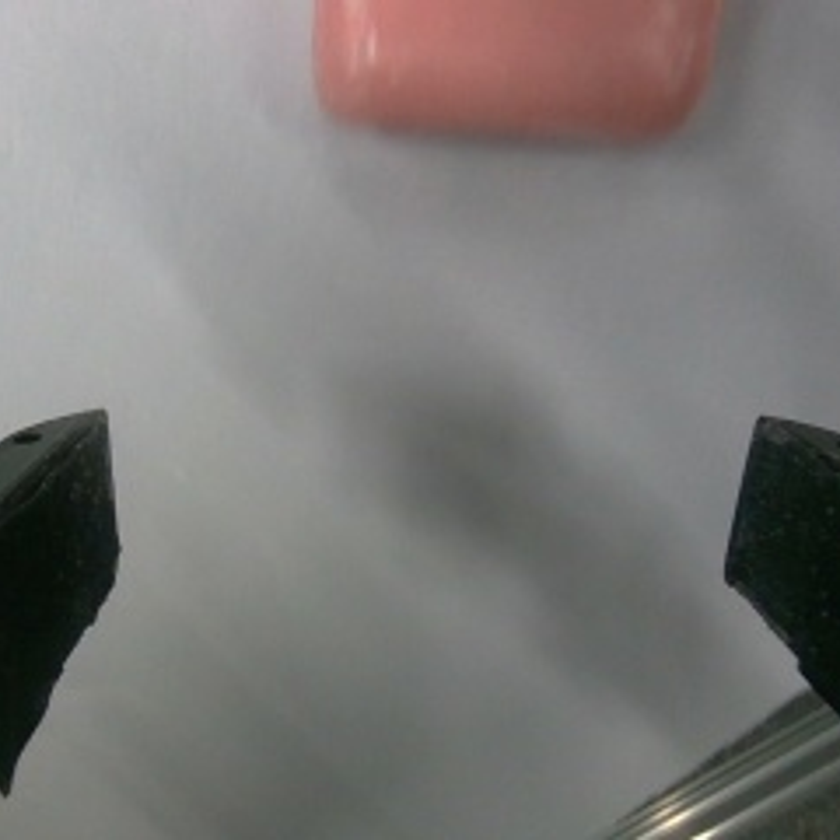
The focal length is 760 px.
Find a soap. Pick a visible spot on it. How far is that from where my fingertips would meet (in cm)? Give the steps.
Where the fingertips would meet: pixel (405, 463), depth ≈ 11.2 cm
Soap: pixel (516, 61), depth ≈ 9.6 cm
Ahead = object depth − fingertip depth = 9.6 − 11.2 = -1.6 cm
Right of the fingertips ≈ 1.3 cm
Down from the fingertips ≈ -5.2 cm
Total distance = √(ahead² + right² + down²) = √((-1.6)² + 1.3² + (-5.2)²) = 5.6 cm
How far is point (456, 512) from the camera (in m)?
0.147
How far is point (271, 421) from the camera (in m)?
0.144
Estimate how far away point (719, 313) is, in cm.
13.3
